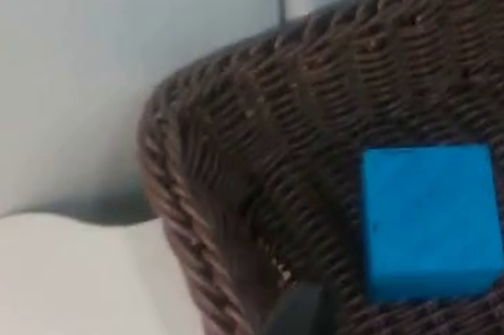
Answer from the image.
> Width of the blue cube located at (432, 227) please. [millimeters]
50 mm.
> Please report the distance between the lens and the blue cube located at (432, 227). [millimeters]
324 mm.
